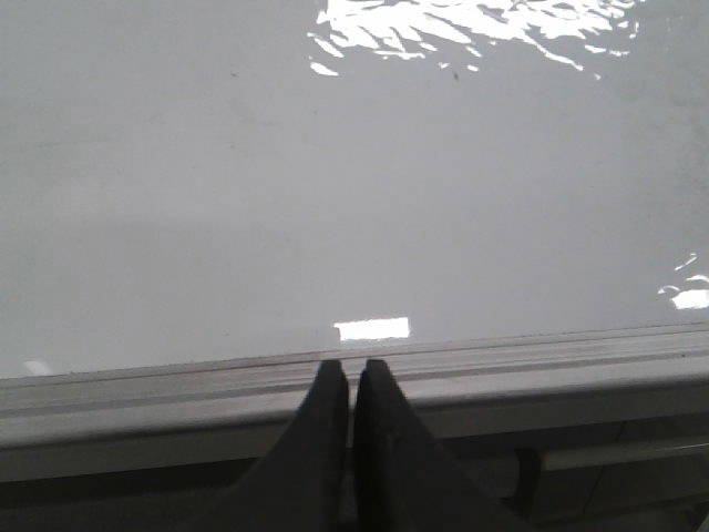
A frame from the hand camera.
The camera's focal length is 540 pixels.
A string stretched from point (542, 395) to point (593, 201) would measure 0.071 metres.
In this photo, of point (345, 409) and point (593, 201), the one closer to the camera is point (345, 409).
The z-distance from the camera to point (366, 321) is 0.183 metres.
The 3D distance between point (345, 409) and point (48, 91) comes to 0.152 metres.
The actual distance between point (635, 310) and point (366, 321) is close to 0.095 metres.
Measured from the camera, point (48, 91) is 0.178 metres away.
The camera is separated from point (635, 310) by 0.194 metres.
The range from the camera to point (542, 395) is 0.177 metres.
